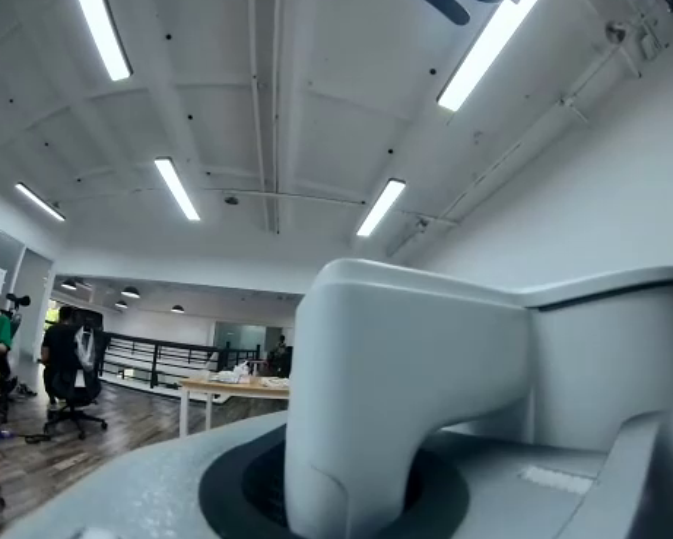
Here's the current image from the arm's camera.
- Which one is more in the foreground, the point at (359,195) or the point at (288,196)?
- Of the point at (359,195) and the point at (288,196), the one in front from the camera's view is the point at (288,196).
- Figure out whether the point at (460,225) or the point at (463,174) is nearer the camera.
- Comparing the point at (463,174) and the point at (460,225), the smaller distance from the camera belongs to the point at (463,174).
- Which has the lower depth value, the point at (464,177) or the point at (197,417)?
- From the camera's viewpoint, the closer of the point at (464,177) and the point at (197,417) is the point at (197,417).
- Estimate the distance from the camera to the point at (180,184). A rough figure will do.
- The point at (180,184) has a depth from the camera of 210 cm.
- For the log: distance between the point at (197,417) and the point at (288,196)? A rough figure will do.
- The distance of the point at (197,417) from the point at (288,196) is about 305 cm.
